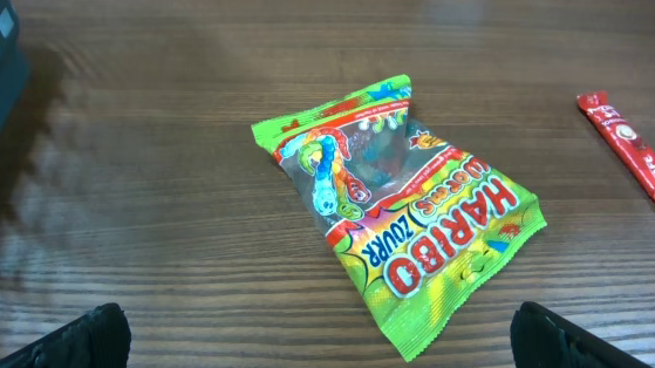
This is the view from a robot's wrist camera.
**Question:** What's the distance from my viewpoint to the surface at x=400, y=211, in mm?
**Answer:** Approx. 243 mm.

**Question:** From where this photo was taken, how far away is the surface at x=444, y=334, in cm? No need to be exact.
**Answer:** Approx. 23 cm.

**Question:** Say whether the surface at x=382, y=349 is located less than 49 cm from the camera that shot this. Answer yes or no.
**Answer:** Yes.

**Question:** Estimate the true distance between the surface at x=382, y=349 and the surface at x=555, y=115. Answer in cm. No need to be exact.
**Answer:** Approx. 28 cm.

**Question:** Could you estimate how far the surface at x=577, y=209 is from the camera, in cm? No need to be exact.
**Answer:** Approx. 30 cm.

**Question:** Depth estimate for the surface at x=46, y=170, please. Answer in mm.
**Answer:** Approx. 265 mm.

